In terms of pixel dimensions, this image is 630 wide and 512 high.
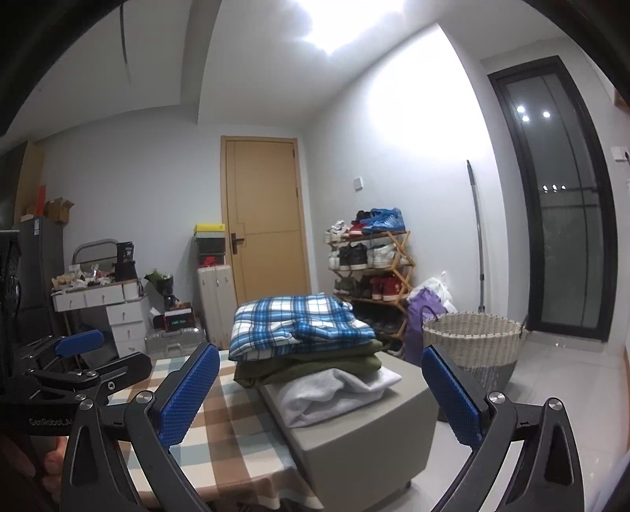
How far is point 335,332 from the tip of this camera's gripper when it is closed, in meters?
0.241

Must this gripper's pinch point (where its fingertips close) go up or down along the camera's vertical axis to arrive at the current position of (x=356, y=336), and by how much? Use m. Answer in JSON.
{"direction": "down", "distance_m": 0.062}

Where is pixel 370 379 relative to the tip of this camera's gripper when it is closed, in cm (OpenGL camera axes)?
(8.0, -14.0, -24.6)

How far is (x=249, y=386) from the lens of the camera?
0.320 metres

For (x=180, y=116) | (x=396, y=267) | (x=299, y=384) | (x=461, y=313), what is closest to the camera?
(x=299, y=384)

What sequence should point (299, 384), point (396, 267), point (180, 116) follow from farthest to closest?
point (180, 116) > point (396, 267) > point (299, 384)

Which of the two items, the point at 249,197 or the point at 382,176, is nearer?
the point at 382,176

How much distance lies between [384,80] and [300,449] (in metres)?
2.010

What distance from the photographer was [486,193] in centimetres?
93.2

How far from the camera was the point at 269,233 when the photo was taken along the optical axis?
2.370 meters

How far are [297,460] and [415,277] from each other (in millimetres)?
1264

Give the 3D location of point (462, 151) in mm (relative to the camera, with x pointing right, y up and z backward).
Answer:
(725, 629, -990)

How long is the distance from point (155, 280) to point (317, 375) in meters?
2.000

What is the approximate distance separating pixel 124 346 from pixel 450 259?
7.724 feet

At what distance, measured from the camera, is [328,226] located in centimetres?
222.6

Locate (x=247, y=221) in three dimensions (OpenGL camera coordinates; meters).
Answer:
(-0.723, 0.504, -2.263)

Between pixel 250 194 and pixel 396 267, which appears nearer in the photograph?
pixel 396 267

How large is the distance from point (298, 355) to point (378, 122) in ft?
5.623

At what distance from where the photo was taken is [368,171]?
5.456ft

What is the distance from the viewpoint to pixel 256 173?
2.289 m

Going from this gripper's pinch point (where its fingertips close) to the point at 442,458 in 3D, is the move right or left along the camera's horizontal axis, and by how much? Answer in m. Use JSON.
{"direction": "right", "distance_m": 0.386}

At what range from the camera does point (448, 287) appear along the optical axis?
1.176 metres

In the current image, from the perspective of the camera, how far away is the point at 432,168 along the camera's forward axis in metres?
1.177

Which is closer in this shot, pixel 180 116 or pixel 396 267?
pixel 396 267

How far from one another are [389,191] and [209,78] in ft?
5.702

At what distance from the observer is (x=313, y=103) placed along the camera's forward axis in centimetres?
204.6

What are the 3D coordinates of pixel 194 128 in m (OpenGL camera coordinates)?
(-1.314, 1.492, -1.933)
